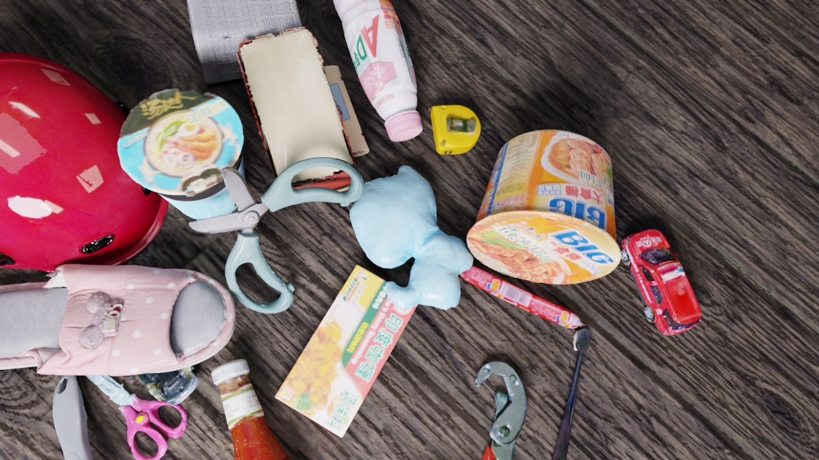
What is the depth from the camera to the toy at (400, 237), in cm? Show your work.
Edge pixels: (376, 178), (448, 309)
Actual size across the view ≈ 15.9 cm
Size in the image = √((448 − 376)² + (309 − 178)²) = 149 px
Focal length ≈ 590 px
Distance from the camera = focal length × actual size / size in the image = 590 × 15.9 / 149 = 63.0 cm
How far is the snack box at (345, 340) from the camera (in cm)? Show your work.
Edge pixels: (386, 282), (304, 416)
Actual size across the view ≈ 16.0 cm
Size in the image = √((386 − 304)² + (416 − 282)²) = 157 px
Distance from the camera = focal length × actual size / size in the image = 590 × 16.0 / 157 = 60.1 cm
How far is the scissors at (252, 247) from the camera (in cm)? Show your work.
Edge pixels: (339, 159), (245, 307)
Actual size across the view ≈ 17.2 cm
Size in the image = √((339 − 245)² + (307 − 159)²) = 175 px
Distance from the camera = focal length × actual size / size in the image = 590 × 17.2 / 175 = 58.0 cm
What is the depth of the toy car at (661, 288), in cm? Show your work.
Edge pixels: (638, 231), (682, 332)
Actual size across the view ≈ 12.1 cm
Size in the image = √((682 − 638)² + (332 − 231)²) = 110 px
Distance from the camera = focal length × actual size / size in the image = 590 × 12.1 / 110 = 64.9 cm
